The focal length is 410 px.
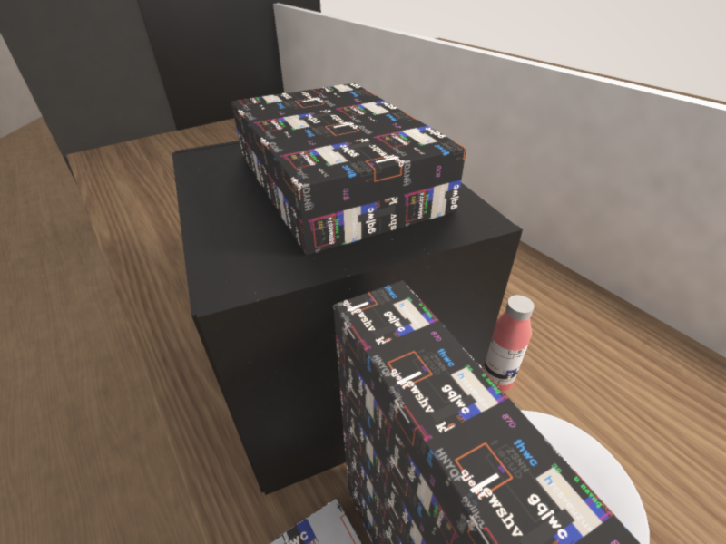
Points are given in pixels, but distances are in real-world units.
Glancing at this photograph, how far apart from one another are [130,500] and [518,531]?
1.244m

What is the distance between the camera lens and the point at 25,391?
1.350m

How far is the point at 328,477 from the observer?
480 millimetres

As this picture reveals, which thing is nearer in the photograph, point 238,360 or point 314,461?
point 238,360

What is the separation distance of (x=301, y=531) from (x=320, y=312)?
24.8 cm

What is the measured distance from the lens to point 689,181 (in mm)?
561

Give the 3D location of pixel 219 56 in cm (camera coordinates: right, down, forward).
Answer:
(-45.2, -67.7, 128.8)

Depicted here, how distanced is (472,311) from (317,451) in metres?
0.228

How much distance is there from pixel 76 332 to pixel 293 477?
147.4 centimetres

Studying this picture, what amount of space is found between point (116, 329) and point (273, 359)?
4.926 feet

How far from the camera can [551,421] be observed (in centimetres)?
50.8

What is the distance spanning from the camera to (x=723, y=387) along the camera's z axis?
22.37 inches

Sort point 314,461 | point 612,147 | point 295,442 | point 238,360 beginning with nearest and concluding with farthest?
point 238,360 → point 295,442 → point 314,461 → point 612,147

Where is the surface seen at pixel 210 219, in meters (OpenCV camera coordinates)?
(-0.140, -0.048, 0.377)

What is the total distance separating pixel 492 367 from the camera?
1.793ft

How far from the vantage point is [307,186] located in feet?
0.973

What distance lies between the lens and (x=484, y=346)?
1.492 feet

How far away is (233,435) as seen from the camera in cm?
52.1

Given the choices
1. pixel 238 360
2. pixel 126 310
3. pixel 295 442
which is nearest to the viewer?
pixel 238 360

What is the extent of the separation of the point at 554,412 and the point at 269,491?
1.223ft

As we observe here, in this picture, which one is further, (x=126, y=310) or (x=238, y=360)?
(x=126, y=310)

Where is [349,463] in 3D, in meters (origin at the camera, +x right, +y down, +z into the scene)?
(-0.013, 0.190, 0.405)
